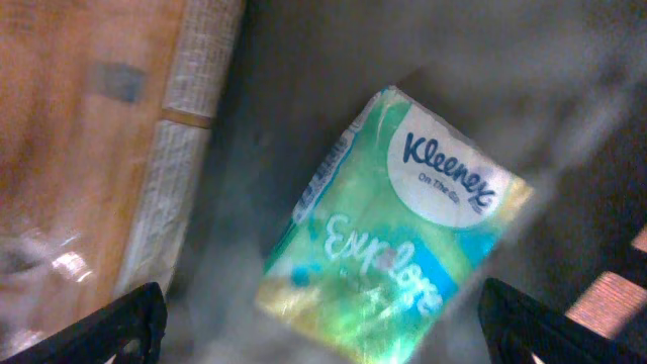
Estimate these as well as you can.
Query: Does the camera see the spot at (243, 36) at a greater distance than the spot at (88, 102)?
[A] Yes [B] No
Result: A
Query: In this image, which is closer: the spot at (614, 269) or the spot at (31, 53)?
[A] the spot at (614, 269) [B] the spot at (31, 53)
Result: B
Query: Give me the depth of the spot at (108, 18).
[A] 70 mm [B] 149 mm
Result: A
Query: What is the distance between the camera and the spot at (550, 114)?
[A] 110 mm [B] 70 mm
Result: A
